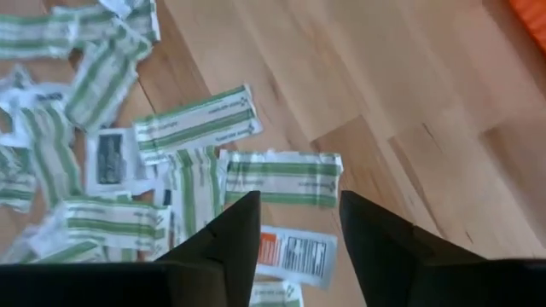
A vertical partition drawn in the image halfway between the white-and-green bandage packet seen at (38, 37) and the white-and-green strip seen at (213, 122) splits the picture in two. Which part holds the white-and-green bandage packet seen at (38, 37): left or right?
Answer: left
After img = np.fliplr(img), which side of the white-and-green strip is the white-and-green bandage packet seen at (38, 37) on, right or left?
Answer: right
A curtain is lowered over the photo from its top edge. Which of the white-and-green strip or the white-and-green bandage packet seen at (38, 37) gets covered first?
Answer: the white-and-green bandage packet
